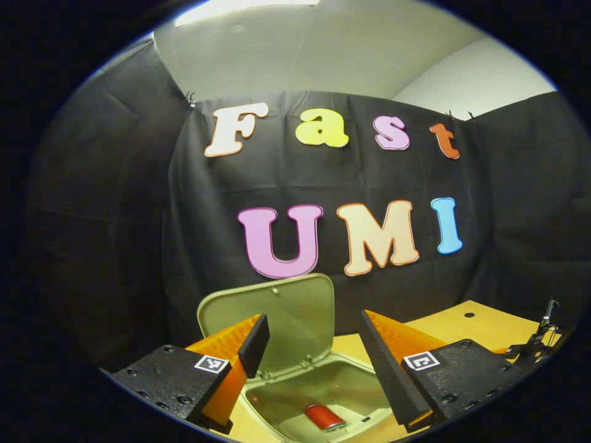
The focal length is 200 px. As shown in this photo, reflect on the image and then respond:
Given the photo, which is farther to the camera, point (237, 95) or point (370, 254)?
point (237, 95)

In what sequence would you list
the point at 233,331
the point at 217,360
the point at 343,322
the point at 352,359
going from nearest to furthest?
the point at 217,360, the point at 233,331, the point at 352,359, the point at 343,322

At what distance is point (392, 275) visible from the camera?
2.169 ft

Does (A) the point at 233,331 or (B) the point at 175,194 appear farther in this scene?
(B) the point at 175,194

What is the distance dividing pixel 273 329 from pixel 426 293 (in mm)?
761

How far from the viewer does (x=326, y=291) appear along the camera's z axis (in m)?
0.246

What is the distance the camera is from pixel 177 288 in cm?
64.8

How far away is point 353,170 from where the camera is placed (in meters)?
0.719

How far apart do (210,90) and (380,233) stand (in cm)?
127.0

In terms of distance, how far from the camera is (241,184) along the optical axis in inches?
27.50

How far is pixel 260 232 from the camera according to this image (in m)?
0.668

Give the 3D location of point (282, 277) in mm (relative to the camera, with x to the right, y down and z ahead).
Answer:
(-45, 215, 647)

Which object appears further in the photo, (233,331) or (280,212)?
(280,212)

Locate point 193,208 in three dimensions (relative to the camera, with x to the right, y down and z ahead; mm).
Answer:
(-397, -59, 694)

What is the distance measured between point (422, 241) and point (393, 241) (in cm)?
14.6

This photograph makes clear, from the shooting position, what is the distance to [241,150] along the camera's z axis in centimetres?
72.6

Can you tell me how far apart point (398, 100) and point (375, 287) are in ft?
7.564

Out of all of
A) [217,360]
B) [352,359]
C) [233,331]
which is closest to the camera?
[217,360]

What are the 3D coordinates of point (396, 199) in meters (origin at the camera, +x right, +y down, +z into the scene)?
(0.399, -0.101, 0.705)

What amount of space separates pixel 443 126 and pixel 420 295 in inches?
41.84

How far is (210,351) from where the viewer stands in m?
0.080

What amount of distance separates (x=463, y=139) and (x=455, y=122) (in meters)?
0.168

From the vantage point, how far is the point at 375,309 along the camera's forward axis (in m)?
0.646
